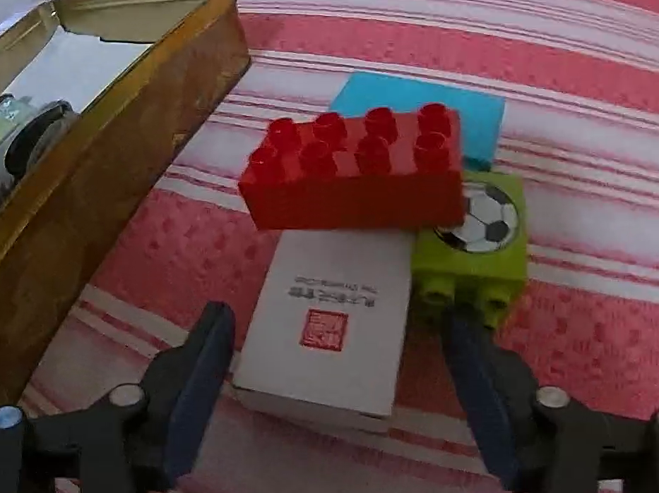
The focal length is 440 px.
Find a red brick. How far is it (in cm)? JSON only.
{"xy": [353, 168], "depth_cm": 11.5}
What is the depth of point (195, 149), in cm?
19.8
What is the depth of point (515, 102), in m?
0.201
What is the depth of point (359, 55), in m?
0.241
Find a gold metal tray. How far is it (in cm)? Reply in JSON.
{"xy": [63, 199], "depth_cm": 13.5}
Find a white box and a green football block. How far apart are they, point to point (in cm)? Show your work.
White box: at (332, 326), depth ~ 10.8 cm
Green football block: at (477, 249), depth ~ 11.3 cm
Offset in the image plane ~ 4.3 cm
Depth offset = 11.3 - 10.8 = 0.5 cm
Total distance = sqrt(offset in the image plane**2 + depth offset**2) = sqrt(4.3**2 + 0.5**2) = 4.3 cm
